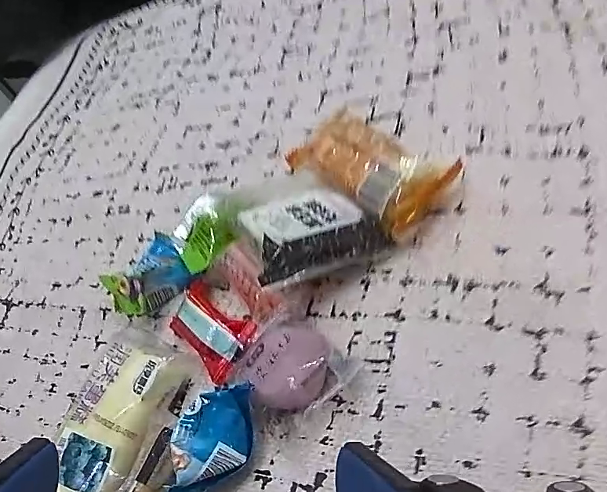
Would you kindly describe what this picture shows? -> A pile of small, colourful wrapped packets lies on a pale cloth with dark broken lines, with parts of a gripper visible at the bottom edge.
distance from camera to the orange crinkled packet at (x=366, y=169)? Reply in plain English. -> The orange crinkled packet at (x=366, y=169) sits 288 mm from the camera.
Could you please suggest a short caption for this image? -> Assorted wrapped snacks on patterned fabric
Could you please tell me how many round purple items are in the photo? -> Just one.
